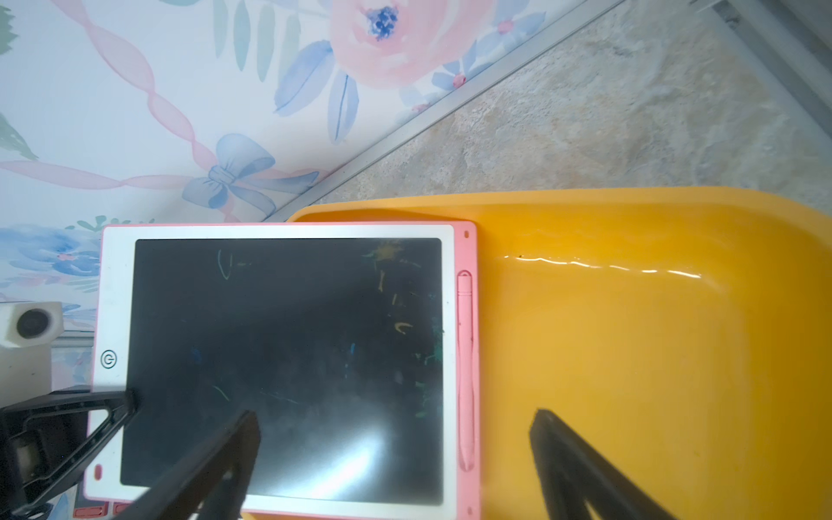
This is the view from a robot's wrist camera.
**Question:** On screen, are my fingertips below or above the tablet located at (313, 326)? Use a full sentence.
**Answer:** The fingertips appear below the tablet located at (313, 326) in the photo.

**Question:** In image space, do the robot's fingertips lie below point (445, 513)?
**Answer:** No.

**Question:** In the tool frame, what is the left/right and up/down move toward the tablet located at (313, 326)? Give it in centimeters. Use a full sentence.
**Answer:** Move the gripper 5.9 centimetres to the left and 3.6 centimetres down.

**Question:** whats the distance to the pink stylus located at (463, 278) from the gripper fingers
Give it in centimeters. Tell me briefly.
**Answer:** Estimated at 11.0 centimetres.

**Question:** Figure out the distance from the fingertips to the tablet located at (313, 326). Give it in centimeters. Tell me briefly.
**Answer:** It's 11.6 centimetres.

